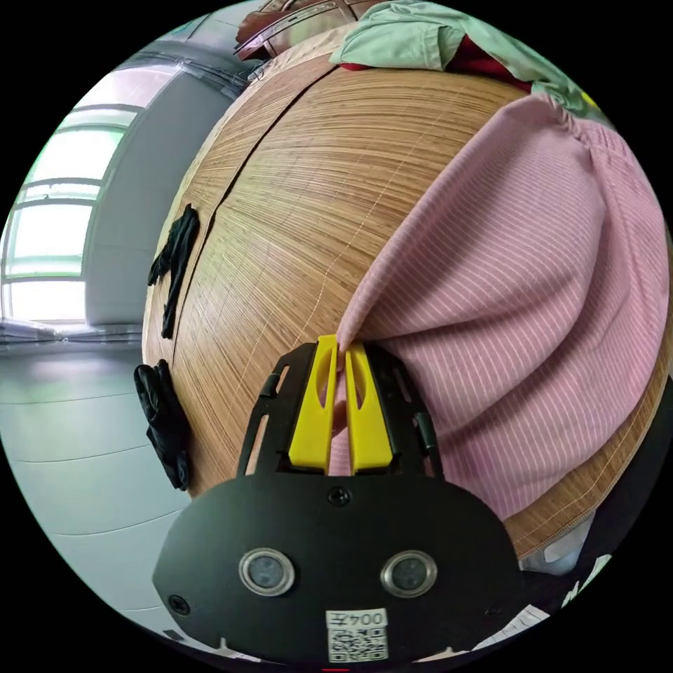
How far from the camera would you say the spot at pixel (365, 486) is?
Approx. 0.051 m
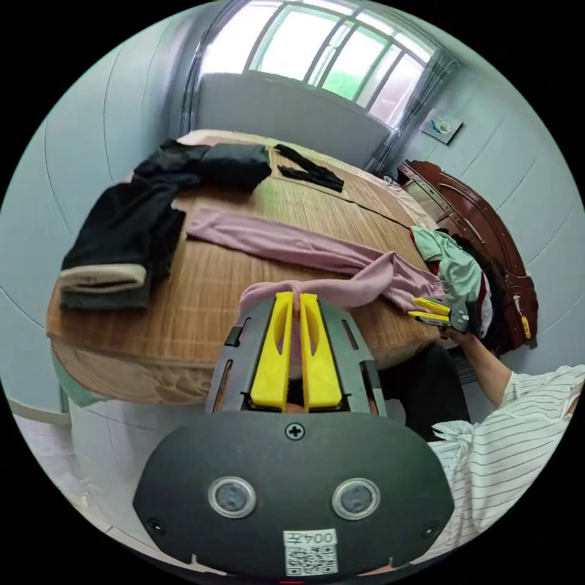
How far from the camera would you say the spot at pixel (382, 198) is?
Approx. 1.188 m
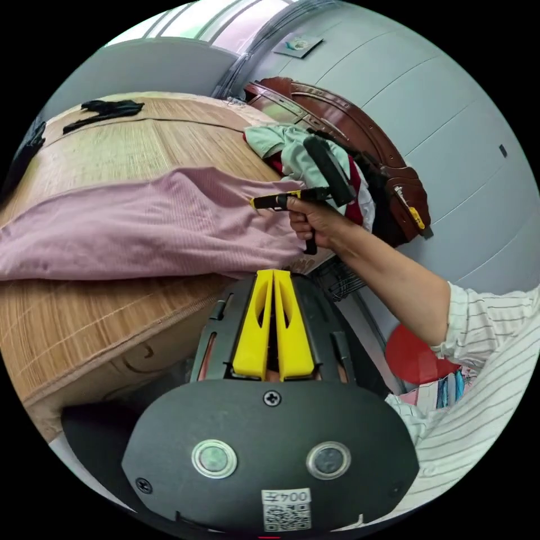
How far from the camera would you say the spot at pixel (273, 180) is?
Approx. 0.534 m
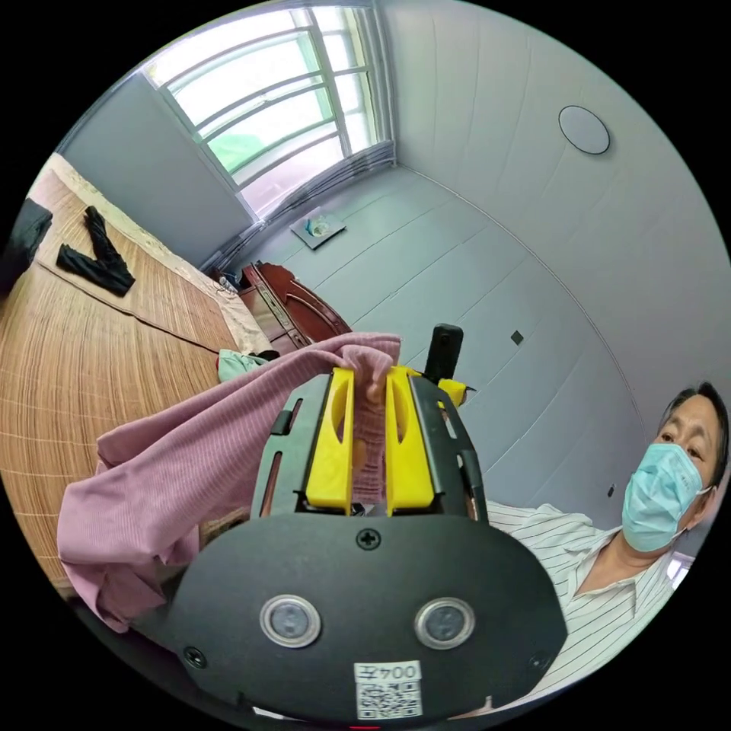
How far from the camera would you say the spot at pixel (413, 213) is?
Approx. 2.270 m
